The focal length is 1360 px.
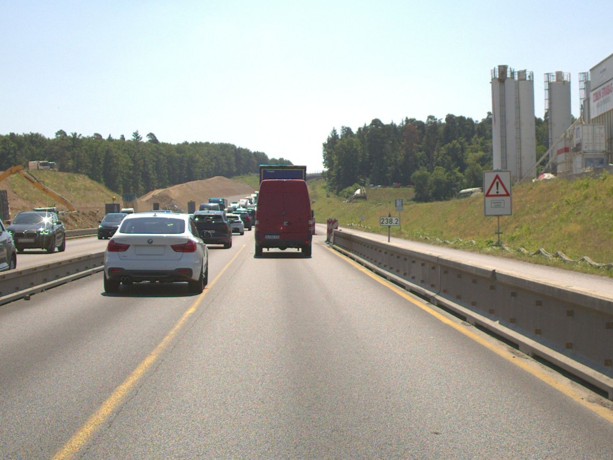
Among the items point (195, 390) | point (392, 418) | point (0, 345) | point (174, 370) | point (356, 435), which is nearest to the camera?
point (356, 435)

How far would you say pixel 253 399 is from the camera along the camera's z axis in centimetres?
1106

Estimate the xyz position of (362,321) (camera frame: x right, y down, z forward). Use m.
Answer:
(0.79, 1.28, 19.29)

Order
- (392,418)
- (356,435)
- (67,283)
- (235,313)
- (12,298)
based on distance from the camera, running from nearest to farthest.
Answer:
(356,435)
(392,418)
(235,313)
(12,298)
(67,283)

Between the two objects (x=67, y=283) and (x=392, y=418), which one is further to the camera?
(x=67, y=283)

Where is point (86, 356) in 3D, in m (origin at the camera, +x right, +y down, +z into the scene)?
(-2.30, 1.32, 14.29)

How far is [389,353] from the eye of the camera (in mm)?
14777

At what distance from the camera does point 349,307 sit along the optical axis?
22097 mm

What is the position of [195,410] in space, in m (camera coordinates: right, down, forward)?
(-0.85, 1.37, 10.47)

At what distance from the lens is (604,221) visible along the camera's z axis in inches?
2264

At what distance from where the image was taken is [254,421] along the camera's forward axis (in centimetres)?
1000

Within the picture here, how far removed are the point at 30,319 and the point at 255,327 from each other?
3.33 meters

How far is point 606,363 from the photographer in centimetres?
1184

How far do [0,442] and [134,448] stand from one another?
91cm

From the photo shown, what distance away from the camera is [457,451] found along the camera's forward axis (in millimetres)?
8789

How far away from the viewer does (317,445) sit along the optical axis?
889 centimetres

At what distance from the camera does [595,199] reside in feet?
216

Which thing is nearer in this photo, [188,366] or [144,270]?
[188,366]

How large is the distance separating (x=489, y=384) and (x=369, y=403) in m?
1.76

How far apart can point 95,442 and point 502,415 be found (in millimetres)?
3178

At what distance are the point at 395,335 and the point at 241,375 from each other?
4.77 meters

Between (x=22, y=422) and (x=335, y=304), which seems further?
(x=335, y=304)

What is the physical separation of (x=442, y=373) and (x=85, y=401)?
12.3 ft
